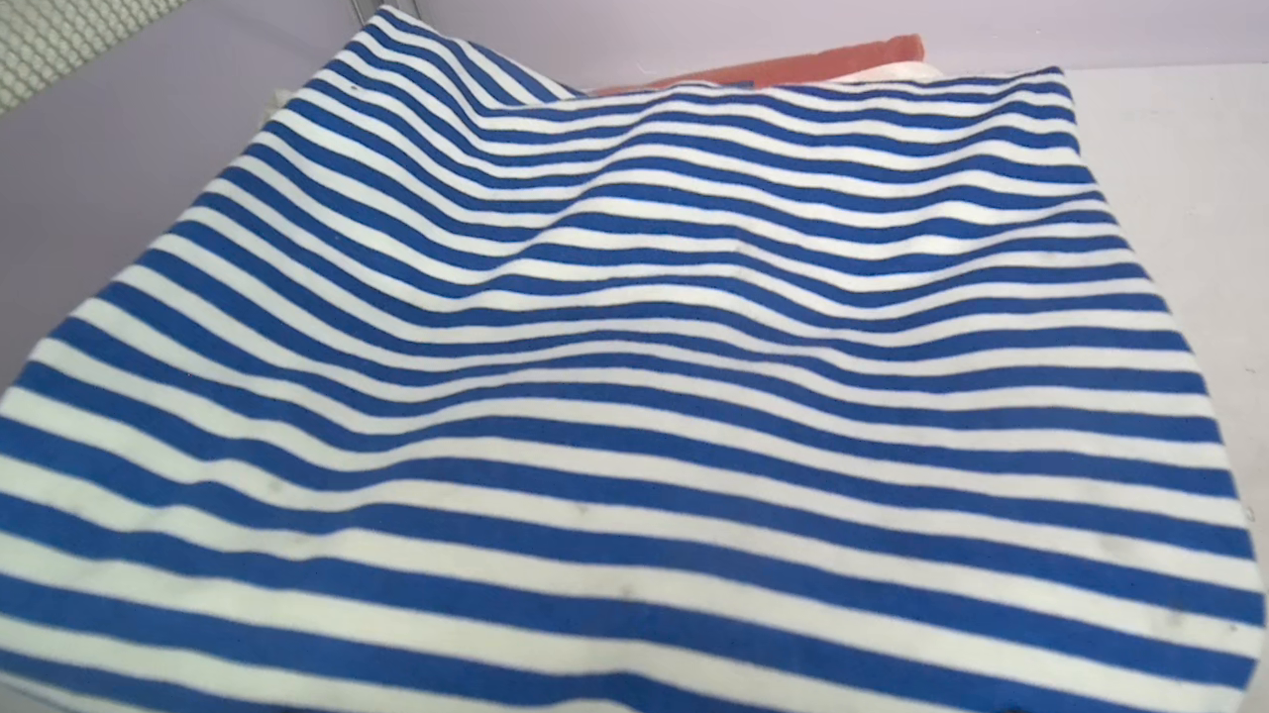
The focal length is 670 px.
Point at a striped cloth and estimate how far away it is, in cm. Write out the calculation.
Pixel: (580, 424)
Edges: (33, 355), (1226, 461)
Size in the image = sqrt((1226 - 33)**2 + (461 - 355)**2) = 1198 px
Real size ~ 19.6 cm
Distance = focal length * real size / size in the image = 670 * 19.6 / 1198 = 11.0 cm
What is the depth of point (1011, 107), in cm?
17.3
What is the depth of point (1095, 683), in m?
0.092
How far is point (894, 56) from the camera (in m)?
0.231
